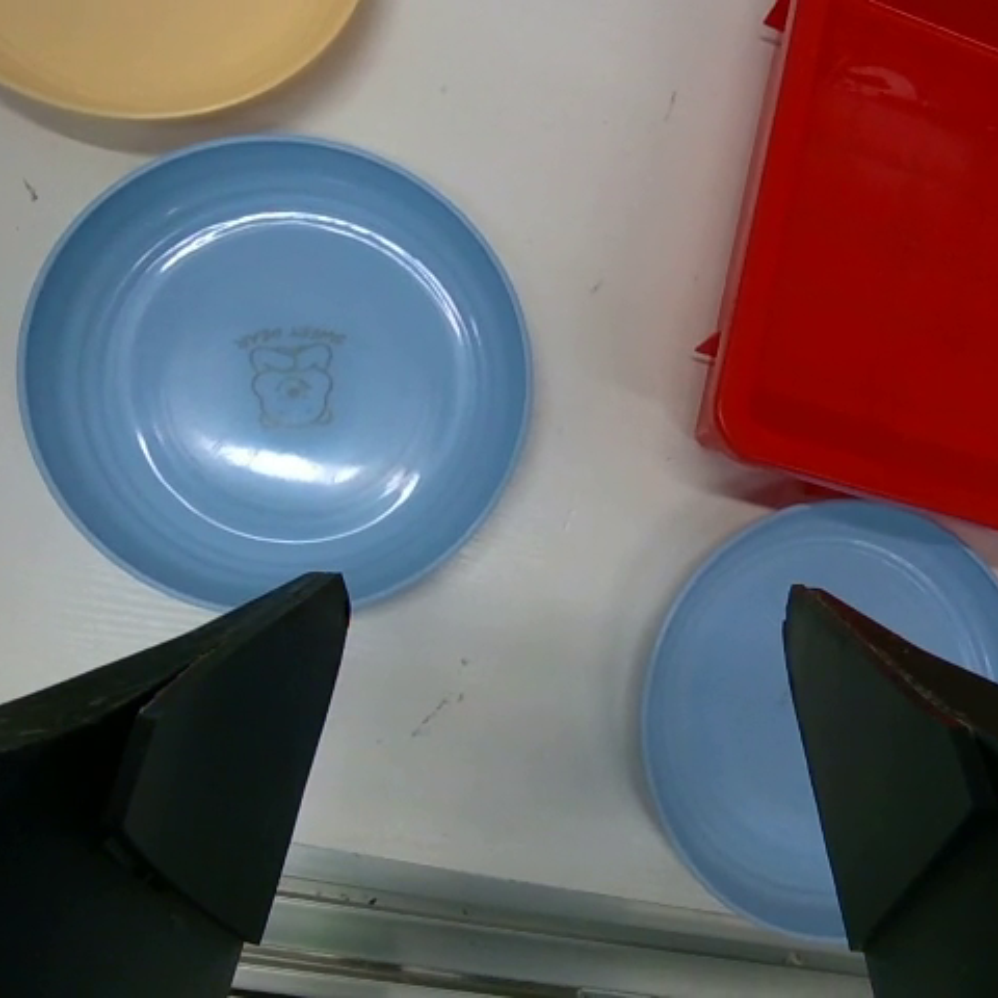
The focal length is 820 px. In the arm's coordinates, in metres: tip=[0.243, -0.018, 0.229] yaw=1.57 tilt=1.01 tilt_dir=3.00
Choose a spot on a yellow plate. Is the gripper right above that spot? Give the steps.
Yellow plate: pixel (96, 57)
Spot straight below the gripper: (469, 598)
Error right in the picture ~ -0.163 m
Error up in the picture ~ 0.224 m
Picture right, in the arm's axes = (cos(yaw), sin(yaw)) = (cos(1.57), sin(1.57)) = (0.001, 1.000)
Picture up, in the arm's axes = (-sin(yaw), cos(yaw)) = (-1.000, 0.001)
Move = error right * picture right + error up * picture up = -0.163 * (0.001, 1.000) + 0.224 * (-1.000, 0.001) = (-0.224, -0.163) m
Target = tip + move = (0.243, -0.018) + (-0.224, -0.163) = (0.019, -0.181) m
Distance to move = sqrt((-0.224)**2 + (-0.163)**2) = 0.277 m
Lined up (within 0.02 m)? 0.277 >= 0.02, so no
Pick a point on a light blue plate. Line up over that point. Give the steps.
Light blue plate: pixel (275, 375)
Spot straight below the gripper: (469, 598)
Error right in the picture ~ -0.086 m
Error up in the picture ~ 0.094 m
Picture right, in the arm's axes = (cos(yaw), sin(yaw)) = (cos(1.57), sin(1.57)) = (0.001, 1.000)
Picture up, in the arm's axes = (-sin(yaw), cos(yaw)) = (-1.000, 0.001)
Move = error right * picture right + error up * picture up = -0.086 * (0.001, 1.000) + 0.094 * (-1.000, 0.001) = (-0.094, -0.086) m
Target = tip + move = (0.243, -0.018) + (-0.094, -0.086) = (0.149, -0.104) m
Distance to move = sqrt((-0.094)**2 + (-0.086)**2) = 0.127 m
Lined up to begin with (within 0.02 m)? 0.127 >= 0.02, so no
